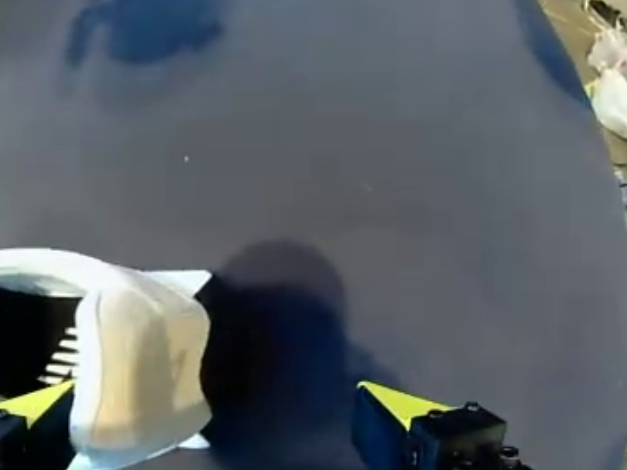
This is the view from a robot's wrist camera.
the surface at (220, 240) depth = 21 cm
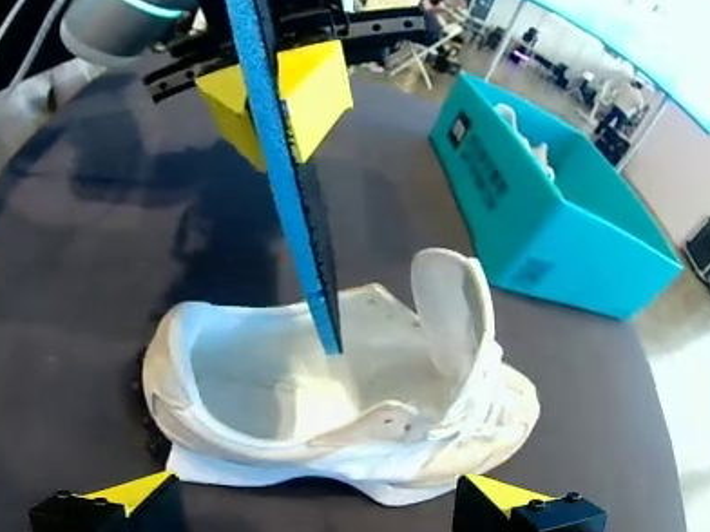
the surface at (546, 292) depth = 44 cm
